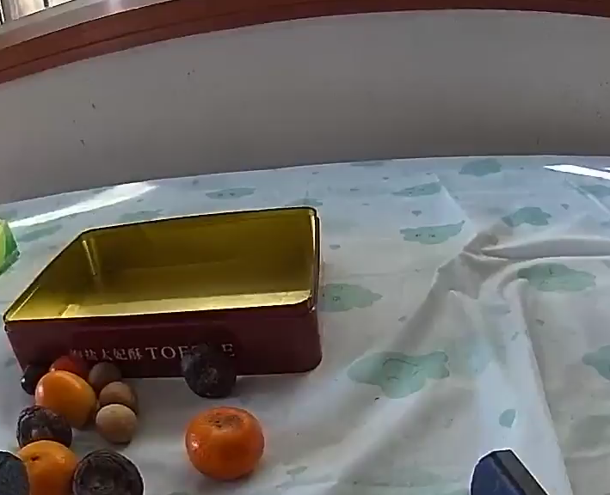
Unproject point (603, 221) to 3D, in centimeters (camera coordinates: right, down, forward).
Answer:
(33.9, -3.7, 53.2)

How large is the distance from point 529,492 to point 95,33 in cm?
96.5

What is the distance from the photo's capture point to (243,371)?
0.349m

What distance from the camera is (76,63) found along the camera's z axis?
872 mm

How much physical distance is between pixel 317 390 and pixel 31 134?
0.865m

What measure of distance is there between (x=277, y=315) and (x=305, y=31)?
611 mm

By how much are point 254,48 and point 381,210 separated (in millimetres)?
401

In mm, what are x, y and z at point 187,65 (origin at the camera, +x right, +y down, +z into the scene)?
(-192, -313, 850)

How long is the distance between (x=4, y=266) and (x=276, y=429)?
43.4 cm

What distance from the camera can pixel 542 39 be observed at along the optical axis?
746 millimetres

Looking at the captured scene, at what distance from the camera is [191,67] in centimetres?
85.0

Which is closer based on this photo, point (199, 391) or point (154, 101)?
point (199, 391)

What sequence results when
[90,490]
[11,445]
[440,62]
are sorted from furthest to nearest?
[440,62] → [11,445] → [90,490]

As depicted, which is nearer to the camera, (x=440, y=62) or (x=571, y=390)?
(x=571, y=390)

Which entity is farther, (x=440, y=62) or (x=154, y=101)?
(x=154, y=101)

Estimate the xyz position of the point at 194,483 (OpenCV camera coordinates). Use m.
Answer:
(-0.064, 0.139, 0.285)

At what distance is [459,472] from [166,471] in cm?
17.8

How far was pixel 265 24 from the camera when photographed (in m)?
0.809

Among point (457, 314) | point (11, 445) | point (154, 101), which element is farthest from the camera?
point (154, 101)

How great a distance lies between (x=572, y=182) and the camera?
2.074 ft

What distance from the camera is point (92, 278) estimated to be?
48.7 cm

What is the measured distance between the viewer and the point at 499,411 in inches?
12.72

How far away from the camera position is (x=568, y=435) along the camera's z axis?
28.7 cm
